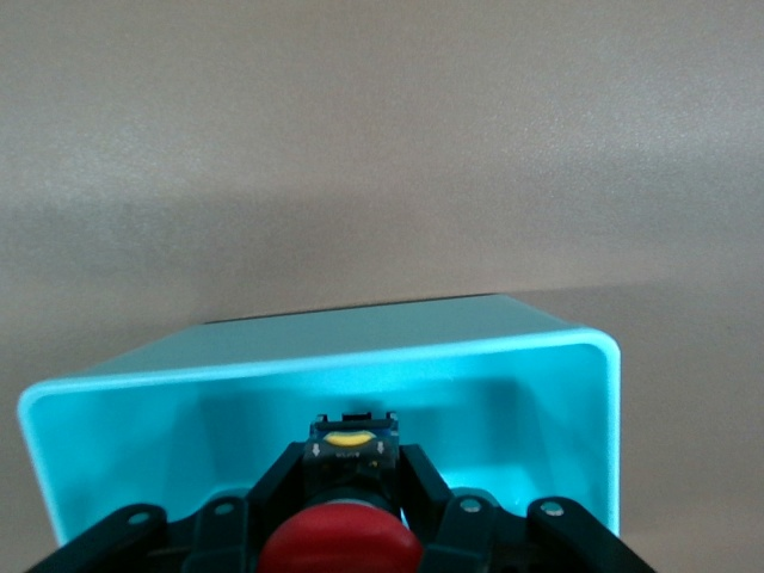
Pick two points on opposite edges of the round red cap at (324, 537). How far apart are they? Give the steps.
Actual size ≈ 3.2 cm
Endpoints: (270, 537), (416, 537)
Size in pixels = 416 − 270 = 146 px
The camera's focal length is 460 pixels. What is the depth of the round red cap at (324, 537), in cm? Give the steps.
Distance from the camera = focal length × actual size ÷ size in pixels = 460 × 3.2 ÷ 146 = 10.1 cm
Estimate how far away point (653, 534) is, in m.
0.197
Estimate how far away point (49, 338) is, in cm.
17.9
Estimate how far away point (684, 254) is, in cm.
17.1
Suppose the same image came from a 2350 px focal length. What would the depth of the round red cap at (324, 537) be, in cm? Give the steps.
Distance from the camera = focal length × actual size ÷ size in pixels = 2350 × 3.2 ÷ 146 = 51.5 cm
